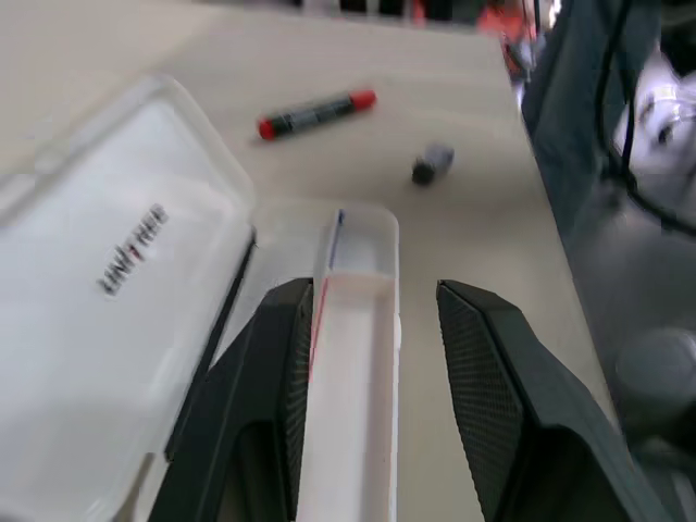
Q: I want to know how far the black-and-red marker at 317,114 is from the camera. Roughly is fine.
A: Roughly 368 mm from the viewpoint.
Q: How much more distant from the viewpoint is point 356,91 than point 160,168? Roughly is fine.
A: Around 227 mm, I think.
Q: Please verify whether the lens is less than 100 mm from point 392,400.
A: No.
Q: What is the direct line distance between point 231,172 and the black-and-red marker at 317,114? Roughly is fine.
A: approx 150 mm
